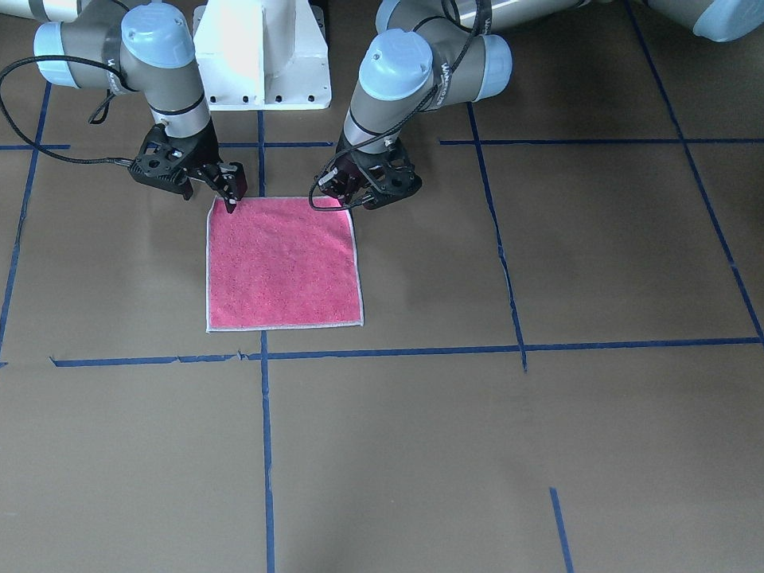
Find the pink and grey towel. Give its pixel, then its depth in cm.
(272, 263), 89.6 cm
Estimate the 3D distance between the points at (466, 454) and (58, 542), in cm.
56.7
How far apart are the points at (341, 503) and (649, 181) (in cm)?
80.5
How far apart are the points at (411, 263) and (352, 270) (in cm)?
10.2
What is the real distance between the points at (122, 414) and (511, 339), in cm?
60.1
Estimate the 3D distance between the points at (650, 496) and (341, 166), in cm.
64.2
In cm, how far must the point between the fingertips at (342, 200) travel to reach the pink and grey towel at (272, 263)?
16.3
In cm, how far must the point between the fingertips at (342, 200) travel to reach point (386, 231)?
9.1
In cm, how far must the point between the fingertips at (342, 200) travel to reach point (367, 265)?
12.0
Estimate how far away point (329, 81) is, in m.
1.051
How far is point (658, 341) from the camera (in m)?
0.878
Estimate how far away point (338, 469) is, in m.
0.774
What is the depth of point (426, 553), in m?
0.732
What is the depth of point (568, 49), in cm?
112.7
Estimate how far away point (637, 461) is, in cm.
79.4
